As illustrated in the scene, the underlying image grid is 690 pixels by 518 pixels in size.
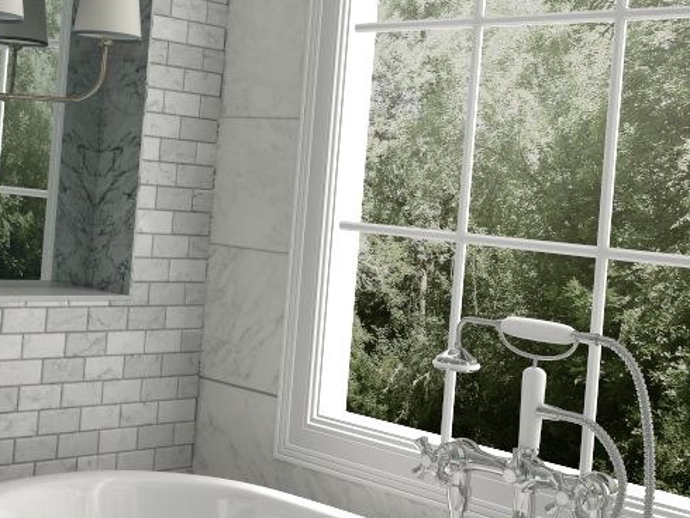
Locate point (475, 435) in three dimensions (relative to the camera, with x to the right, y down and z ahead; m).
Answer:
(0.94, 1.28, 9.24)

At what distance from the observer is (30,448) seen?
3.20 m

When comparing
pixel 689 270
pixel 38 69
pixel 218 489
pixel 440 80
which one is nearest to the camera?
pixel 218 489

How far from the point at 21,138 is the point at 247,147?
0.62 metres

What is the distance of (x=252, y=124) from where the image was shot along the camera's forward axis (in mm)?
3472

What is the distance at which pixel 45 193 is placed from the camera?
337 cm

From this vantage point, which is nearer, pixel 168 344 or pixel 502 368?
pixel 168 344

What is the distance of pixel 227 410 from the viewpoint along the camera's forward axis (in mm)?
3523

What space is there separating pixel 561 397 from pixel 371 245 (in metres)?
2.02

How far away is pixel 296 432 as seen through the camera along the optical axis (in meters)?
3.34

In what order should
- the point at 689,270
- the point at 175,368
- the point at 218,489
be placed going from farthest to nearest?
1. the point at 689,270
2. the point at 175,368
3. the point at 218,489

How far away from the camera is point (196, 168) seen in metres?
3.52

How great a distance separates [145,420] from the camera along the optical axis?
137 inches

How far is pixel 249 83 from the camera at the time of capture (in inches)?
137

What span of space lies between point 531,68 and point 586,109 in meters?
0.55

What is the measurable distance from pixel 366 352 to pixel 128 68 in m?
6.70

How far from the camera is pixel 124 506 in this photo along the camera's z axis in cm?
302

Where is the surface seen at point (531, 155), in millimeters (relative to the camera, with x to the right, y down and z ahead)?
(1316, -737, 8936)

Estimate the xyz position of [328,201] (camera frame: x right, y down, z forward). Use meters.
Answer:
(-0.04, -0.15, 3.27)

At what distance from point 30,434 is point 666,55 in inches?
240

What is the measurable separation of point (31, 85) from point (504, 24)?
1.28 meters

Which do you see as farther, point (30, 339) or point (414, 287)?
point (414, 287)

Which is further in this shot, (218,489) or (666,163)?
(666,163)
